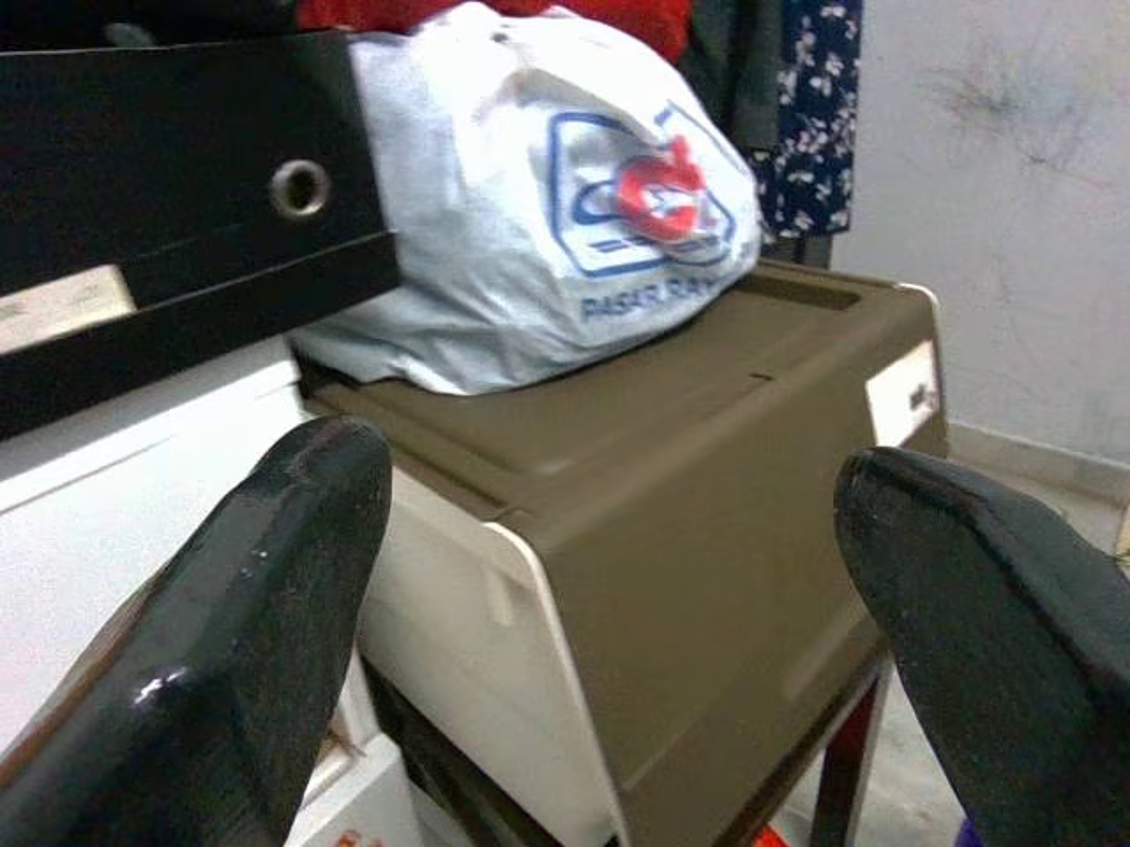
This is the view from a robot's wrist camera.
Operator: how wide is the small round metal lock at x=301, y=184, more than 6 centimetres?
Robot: Nope
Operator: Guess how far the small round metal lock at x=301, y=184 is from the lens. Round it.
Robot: That's 31 centimetres.
